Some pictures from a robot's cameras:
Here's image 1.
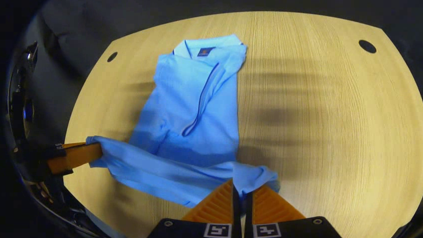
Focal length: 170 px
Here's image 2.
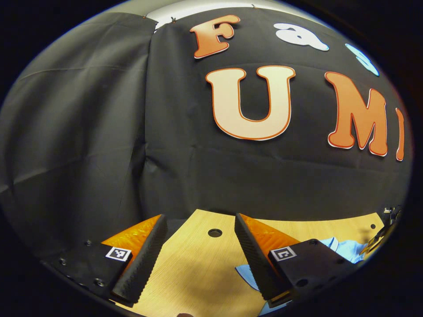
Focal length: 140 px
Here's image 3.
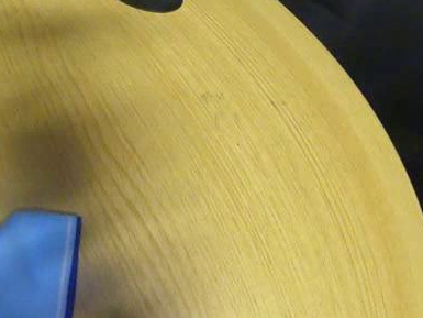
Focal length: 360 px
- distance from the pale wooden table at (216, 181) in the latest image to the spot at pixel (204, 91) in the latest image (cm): 6
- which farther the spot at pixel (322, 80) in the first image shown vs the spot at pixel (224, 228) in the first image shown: spot at pixel (322, 80) in the first image shown
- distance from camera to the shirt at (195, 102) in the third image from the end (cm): 29
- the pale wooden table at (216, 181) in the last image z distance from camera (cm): 18
